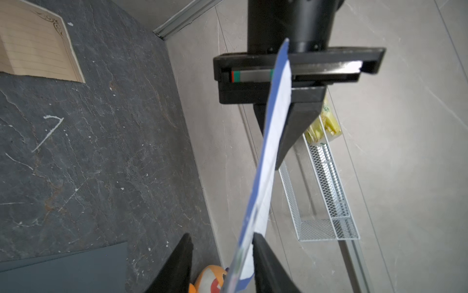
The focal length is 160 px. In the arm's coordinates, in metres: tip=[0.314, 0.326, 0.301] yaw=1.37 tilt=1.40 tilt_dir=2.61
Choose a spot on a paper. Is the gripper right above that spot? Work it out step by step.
Paper: at (36, 49)
Spot straight below the gripper: (10, 270)
Offset right in the picture ≈ -0.149 m, after correcting for the viewing angle (in raw pixels, the point is right of the landing spot)
Offset up in the picture ≈ 0.262 m
Picture right, in the arm's axes = (cos(yaw), sin(yaw)) = (cos(1.37), sin(1.37)) = (0.199, 0.980)
Picture up, in the arm's axes = (-sin(yaw), cos(yaw)) = (-0.980, 0.199)
Move = offset right × picture right + offset up × picture up = -0.149 × (0.199, 0.980) + 0.262 × (-0.980, 0.199) = (-0.286, -0.094) m
Goal = tip + move = (0.314, 0.326) + (-0.286, -0.094) = (0.028, 0.232) m
Length of the move = √((-0.286)² + (-0.094)²) = 0.301 m
Lined up (within 0.02 m)? 0.301 ≥ 0.02, so no
